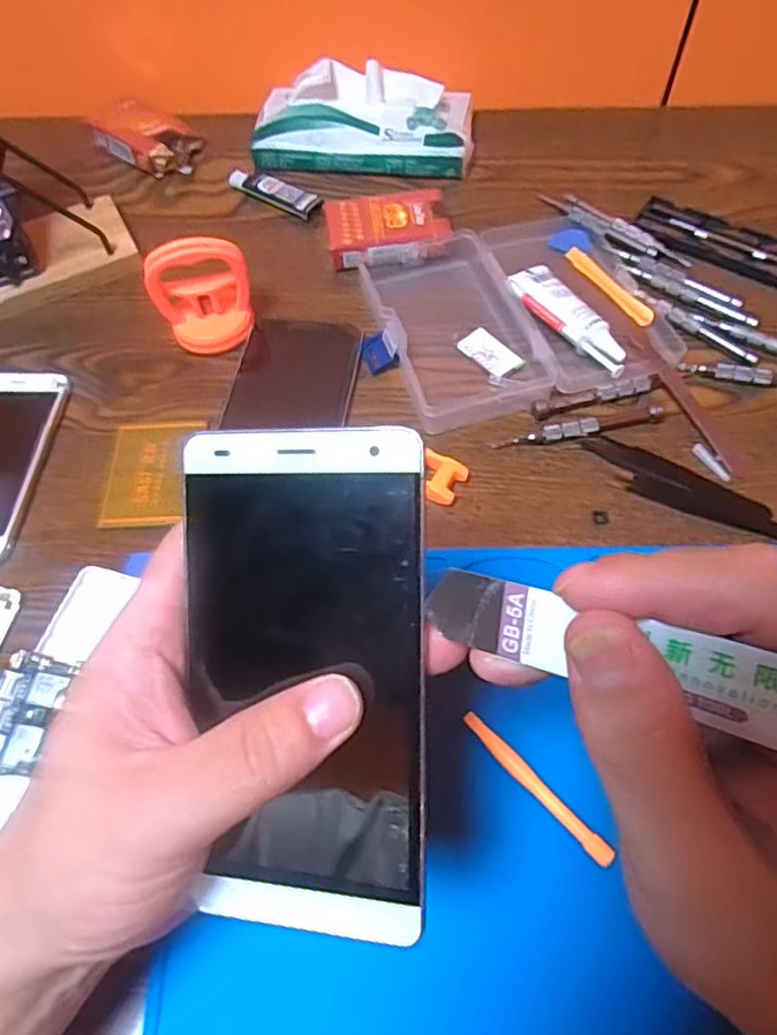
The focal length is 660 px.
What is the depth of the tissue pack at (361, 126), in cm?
52.9
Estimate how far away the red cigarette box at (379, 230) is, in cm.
48.1
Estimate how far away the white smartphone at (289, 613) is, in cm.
18.7
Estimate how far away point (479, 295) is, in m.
0.427
